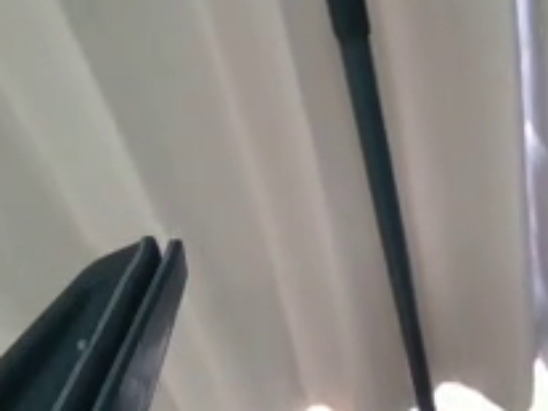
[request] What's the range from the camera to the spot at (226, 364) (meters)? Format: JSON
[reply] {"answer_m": 1.077}
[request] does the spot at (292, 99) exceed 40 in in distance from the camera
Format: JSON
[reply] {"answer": false}
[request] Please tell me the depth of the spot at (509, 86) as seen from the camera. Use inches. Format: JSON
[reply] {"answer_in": 32.0}
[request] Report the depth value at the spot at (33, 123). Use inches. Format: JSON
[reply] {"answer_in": 34.4}
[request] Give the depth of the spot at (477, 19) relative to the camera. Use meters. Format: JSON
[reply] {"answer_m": 0.783}
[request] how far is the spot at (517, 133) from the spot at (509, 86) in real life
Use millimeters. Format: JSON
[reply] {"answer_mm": 59}
